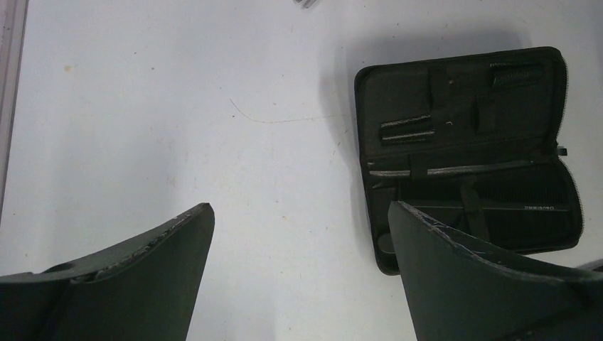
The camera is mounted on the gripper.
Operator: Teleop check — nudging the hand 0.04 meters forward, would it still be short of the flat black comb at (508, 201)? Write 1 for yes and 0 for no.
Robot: 1
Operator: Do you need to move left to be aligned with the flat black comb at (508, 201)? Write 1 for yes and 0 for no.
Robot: 0
